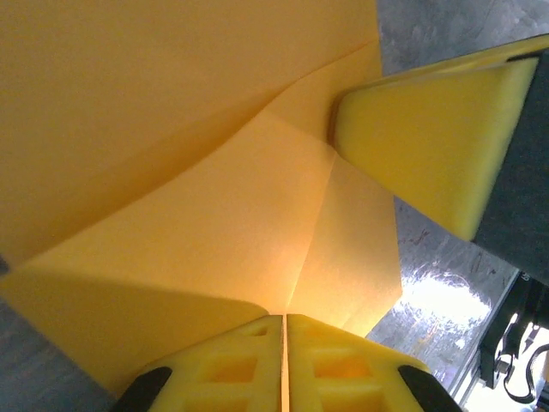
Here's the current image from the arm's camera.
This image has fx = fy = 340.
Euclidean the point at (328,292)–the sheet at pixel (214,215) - 5 cm
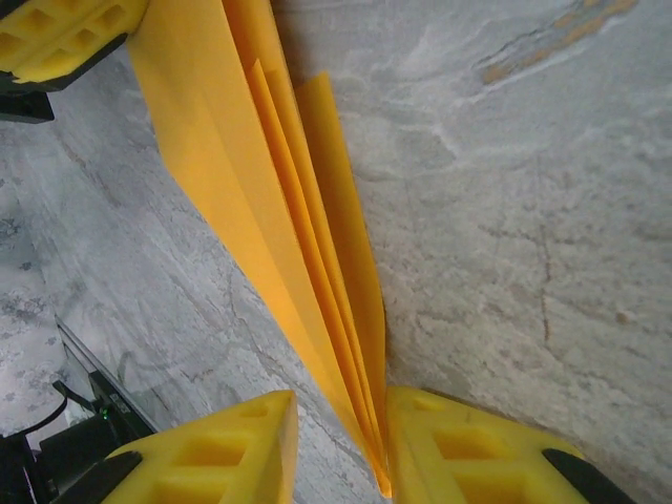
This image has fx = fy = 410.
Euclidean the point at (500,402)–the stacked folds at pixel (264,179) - 7 cm
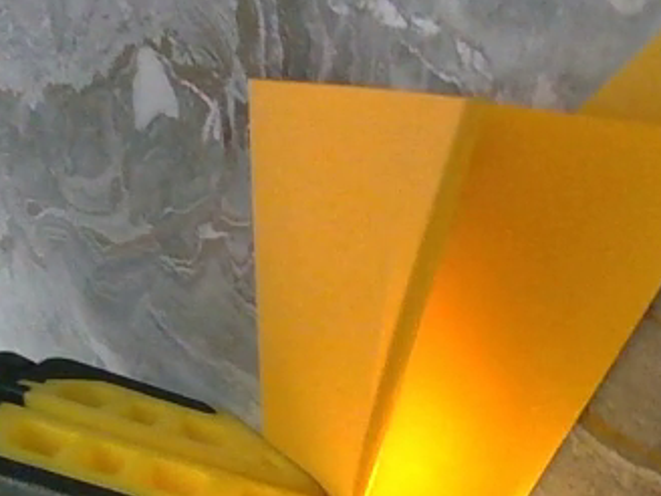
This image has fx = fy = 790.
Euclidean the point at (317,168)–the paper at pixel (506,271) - 4 cm
